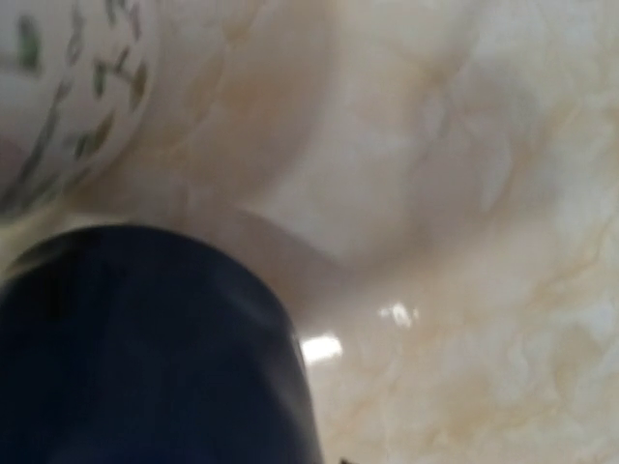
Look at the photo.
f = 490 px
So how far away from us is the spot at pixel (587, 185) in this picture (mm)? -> Roughly 144 mm from the viewpoint.
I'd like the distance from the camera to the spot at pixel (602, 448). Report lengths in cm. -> It's roughly 16.7 cm from the lens.
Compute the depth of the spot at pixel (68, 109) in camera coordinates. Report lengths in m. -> 0.089 m or so.
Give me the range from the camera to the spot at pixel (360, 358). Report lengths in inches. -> The spot at pixel (360, 358) sits about 5.9 in away.
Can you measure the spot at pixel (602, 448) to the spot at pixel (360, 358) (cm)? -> ~11.1 cm
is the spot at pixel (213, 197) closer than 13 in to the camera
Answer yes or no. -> Yes.
